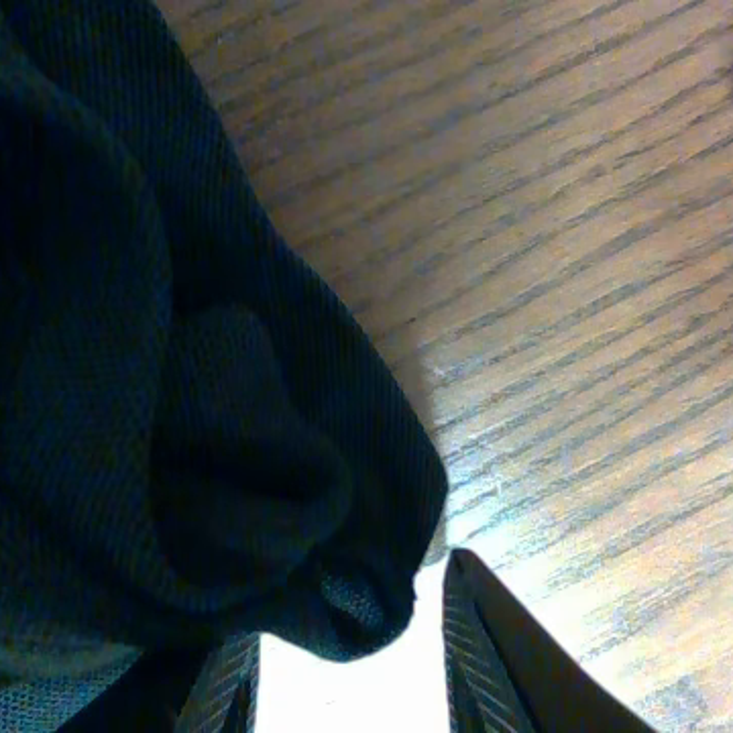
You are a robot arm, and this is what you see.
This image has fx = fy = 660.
Query: Give the straight-line distance between the black garment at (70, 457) and the tool tip. Roughly is fine.
Result: around 5 centimeters
